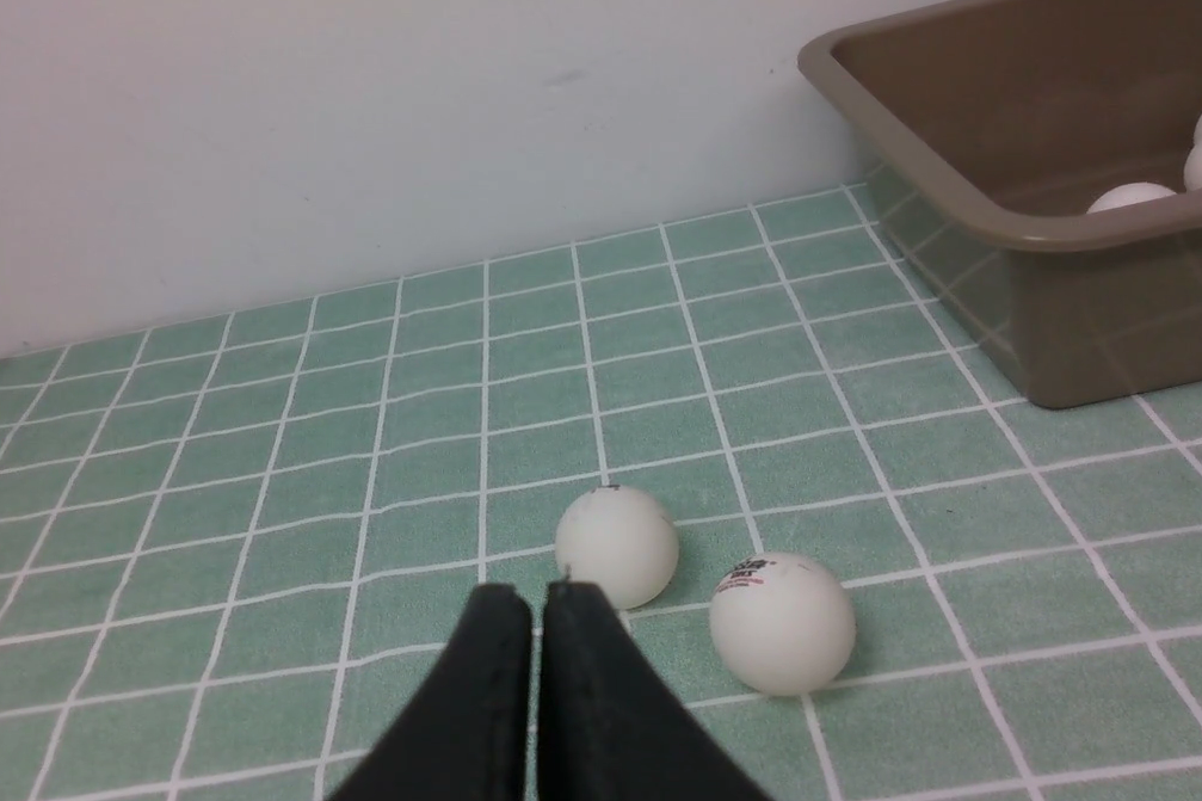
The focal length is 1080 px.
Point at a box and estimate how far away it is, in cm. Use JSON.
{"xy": [1024, 92], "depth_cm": 48.8}
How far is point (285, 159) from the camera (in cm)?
52.2
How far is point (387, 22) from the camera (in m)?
0.49
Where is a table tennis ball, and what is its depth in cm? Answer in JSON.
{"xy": [780, 605], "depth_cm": 28.6}
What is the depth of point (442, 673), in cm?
9.3
